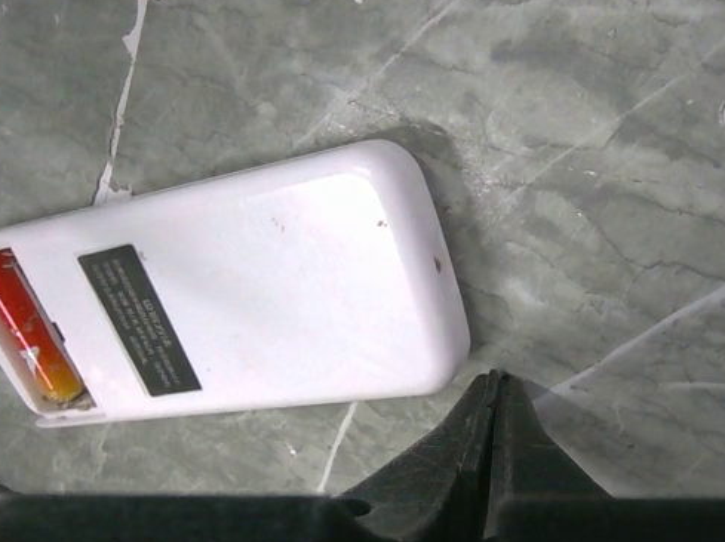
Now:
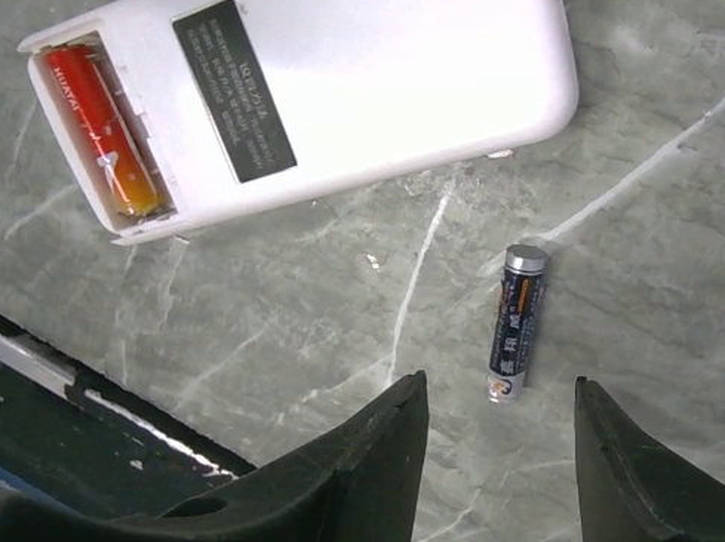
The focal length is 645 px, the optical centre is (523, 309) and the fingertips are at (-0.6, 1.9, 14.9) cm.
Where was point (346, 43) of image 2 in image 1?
[240, 294]
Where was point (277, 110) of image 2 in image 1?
[180, 342]
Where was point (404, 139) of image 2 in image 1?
[298, 382]
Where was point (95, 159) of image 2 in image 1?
[17, 350]
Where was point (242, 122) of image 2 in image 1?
[148, 346]
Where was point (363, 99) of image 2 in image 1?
[259, 344]
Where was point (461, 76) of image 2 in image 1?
[348, 337]
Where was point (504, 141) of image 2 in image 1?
[393, 393]
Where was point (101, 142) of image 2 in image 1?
[22, 336]
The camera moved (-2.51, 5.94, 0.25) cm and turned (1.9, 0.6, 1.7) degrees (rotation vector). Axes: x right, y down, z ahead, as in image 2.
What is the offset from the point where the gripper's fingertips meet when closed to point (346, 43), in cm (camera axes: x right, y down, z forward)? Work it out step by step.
Match in image 1: (240, 294)
Lens distortion: small
With the camera's turn undone = (240, 294) rotated by (-1.9, -0.6, -1.7) degrees = (232, 324)
Disparity in y = 324 − 43 = 281 px
Pixels from centre = 324 − 309 = 15 px
Depth = (focal length × move down − pixels from centre × move ahead) / disparity = (645 × 5.94 − 15 × 0.25) / 281 = (3831.3 − 3.75) / 281 = 3827.55 / 281 = 13.6 cm
Right of the camera = (x − centre x) × depth / focal length = (346 − 523) × 13.6 / 645 = -3.7 cm
Down from the camera = (y − centre y) × depth / focal length = (43 − 309) × 13.6 / 645 = -5.6 cm
From the fingertips = (right, down, depth) − fingertips = (-3.7, -5.6, 13.6) − (-0.6, 1.9, 14.9) = (-3.1, -7.5, -1.3) cm
Would the fingertips close on that exact spot? no
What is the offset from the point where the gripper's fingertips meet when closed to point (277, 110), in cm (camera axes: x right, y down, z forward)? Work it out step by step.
Match in image 1: (180, 342)
Lens distortion: small
With the camera's turn undone = (180, 342) rotated by (-1.9, -0.6, -1.7) degrees = (172, 374)
Disparity in y = 374 − 110 = 264 px
Pixels from centre = 374 − 309 = 65 px
Depth = (focal length × move down − pixels from centre × move ahead) / disparity = (645 × 5.94 − 65 × 0.25) / 264 = (3831.3 − 16.25) / 264 = 3815.05 / 264 = 14.5 cm
Right of the camera = (x − centre x) × depth / focal length = (277 − 523) × 14.5 / 645 = -5.5 cm
Down from the camera = (y − centre y) × depth / focal length = (110 − 309) × 14.5 / 645 = -4.5 cm
From the fingertips = (right, down, depth) − fingertips = (-5.5, -4.5, 14.5) − (-0.6, 1.9, 14.9) = (-4.9, -6.4, -0.4) cm
Would the fingertips close on that exact spot? no
